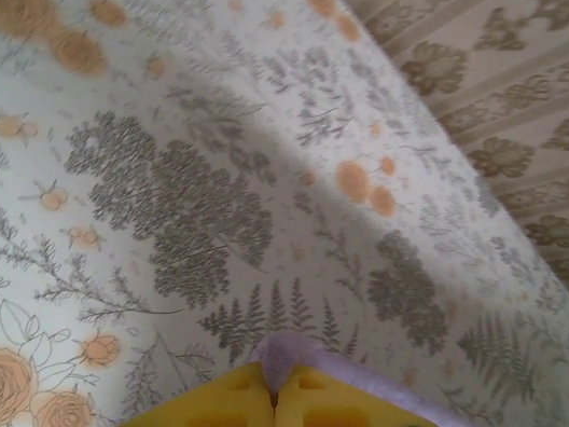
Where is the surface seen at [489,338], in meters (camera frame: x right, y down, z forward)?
(0.228, 0.138, 0.469)

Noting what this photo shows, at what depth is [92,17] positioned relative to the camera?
275 mm

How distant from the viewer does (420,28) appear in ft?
1.44

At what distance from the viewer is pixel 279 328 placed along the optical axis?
31.4 centimetres

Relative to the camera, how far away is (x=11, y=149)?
232 mm

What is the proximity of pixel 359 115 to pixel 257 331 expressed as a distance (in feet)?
0.75

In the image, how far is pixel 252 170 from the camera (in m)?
0.33

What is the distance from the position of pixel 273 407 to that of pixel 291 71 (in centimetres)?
33.8

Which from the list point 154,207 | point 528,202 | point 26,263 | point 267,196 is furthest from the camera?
point 528,202

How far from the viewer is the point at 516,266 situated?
53.0 centimetres

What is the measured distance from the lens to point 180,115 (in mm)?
299

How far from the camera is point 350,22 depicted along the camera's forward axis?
430 millimetres

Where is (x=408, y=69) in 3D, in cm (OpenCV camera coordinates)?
(13.8, -16.0, 47.8)

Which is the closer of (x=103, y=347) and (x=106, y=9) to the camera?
(x=103, y=347)

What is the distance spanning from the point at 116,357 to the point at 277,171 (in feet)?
0.59

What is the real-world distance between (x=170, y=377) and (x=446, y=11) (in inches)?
15.93

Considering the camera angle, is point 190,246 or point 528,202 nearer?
point 190,246
